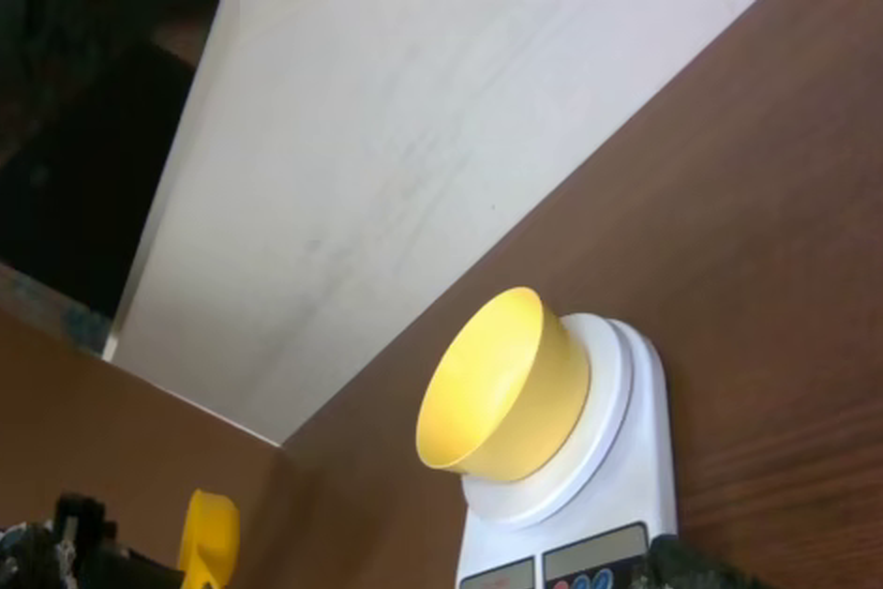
- Is the fingertip distance to the white scale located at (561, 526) shorter than 46 cm?
A. Yes B. No
- A. Yes
- how far to the yellow bowl located at (492, 441) from the fingertips
A. 23.1 cm B. 50.5 cm C. 34.2 cm D. 74.7 cm
- A. 23.1 cm
- How far do the fingertips need to slide left or right to match up with the small yellow scoop located at (207, 556)?
A. 8.9 cm to the left B. 8.9 cm to the right
- A. 8.9 cm to the left
- How far is the small yellow scoop located at (207, 556) in front of your fingers, counting only the gripper's forward direction?
A. 4.7 cm B. 9.7 cm C. 42.0 cm D. 20.2 cm
- D. 20.2 cm
